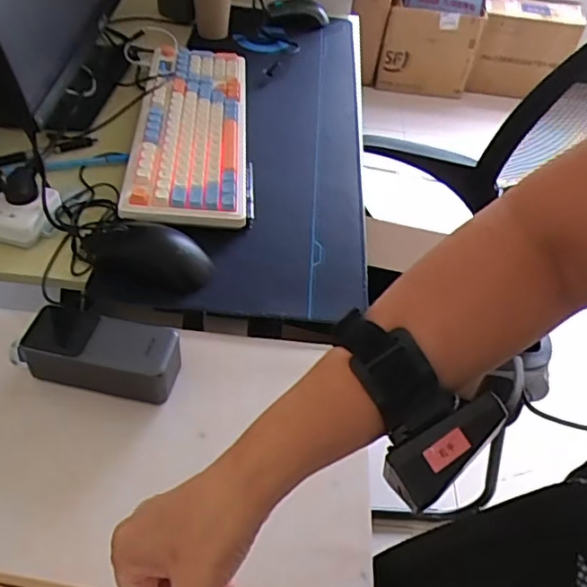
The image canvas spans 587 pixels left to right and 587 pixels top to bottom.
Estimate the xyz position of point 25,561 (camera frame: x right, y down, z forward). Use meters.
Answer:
(-0.204, 0.204, 0.430)

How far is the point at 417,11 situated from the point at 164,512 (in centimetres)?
241.7

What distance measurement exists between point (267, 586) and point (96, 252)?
372 millimetres

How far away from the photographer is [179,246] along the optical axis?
23.75 inches

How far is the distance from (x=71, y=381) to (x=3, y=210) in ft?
0.746

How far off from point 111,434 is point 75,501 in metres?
0.061

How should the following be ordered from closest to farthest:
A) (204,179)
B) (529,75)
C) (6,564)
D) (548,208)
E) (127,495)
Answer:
(548,208), (6,564), (127,495), (204,179), (529,75)

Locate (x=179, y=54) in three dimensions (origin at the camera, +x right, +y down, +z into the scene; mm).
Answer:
(-182, -384, 909)

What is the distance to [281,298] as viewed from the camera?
604 millimetres

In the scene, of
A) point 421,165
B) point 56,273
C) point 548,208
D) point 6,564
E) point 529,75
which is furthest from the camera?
point 529,75

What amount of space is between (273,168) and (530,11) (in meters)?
2.112

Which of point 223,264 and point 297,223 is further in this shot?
point 297,223

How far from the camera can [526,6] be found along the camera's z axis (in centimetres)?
232.3

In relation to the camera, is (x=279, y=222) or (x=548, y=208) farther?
(x=279, y=222)

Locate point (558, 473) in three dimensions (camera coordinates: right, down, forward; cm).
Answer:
(27.5, 18.6, 58.6)

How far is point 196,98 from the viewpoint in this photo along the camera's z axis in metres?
0.824

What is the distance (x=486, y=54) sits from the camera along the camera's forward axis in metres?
2.390

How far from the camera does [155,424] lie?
50.9 cm

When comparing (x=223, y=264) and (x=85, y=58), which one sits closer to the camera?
(x=223, y=264)

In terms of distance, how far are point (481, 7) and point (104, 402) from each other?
2434 millimetres

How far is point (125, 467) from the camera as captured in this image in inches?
19.17

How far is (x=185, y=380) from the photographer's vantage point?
541mm

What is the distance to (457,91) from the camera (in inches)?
100.66
